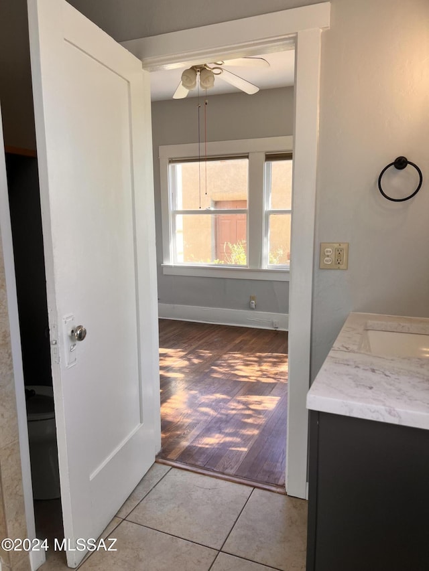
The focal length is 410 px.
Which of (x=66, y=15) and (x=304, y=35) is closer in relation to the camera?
(x=66, y=15)

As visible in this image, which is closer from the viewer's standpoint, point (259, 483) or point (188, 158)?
point (259, 483)

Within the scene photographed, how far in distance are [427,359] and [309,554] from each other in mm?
637

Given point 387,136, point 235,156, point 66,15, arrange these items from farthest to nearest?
point 235,156
point 387,136
point 66,15

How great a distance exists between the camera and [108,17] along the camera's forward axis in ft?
6.57

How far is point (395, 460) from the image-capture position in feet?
3.04

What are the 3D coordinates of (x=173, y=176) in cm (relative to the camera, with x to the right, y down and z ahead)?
(-51, -137, 515)

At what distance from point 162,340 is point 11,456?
307 cm

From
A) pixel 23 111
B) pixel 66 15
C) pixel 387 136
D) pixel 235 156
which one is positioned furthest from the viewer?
pixel 235 156

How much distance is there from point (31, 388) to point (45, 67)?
5.02 ft

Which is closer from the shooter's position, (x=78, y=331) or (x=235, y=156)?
(x=78, y=331)

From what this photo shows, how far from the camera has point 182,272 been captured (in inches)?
206

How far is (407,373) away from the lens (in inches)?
43.9

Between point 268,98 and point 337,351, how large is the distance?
155 inches

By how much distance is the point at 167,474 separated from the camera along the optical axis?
214cm

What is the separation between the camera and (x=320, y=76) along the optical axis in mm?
1683

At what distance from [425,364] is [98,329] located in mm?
1165

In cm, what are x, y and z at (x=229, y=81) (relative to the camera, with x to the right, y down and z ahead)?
(12, -169, 339)

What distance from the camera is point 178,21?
187cm

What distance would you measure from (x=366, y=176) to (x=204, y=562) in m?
1.66

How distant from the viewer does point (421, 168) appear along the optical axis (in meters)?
1.62

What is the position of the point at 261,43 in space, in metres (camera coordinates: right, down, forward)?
(0.20, -1.04, 1.76)

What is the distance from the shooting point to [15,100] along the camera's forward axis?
2.04 metres
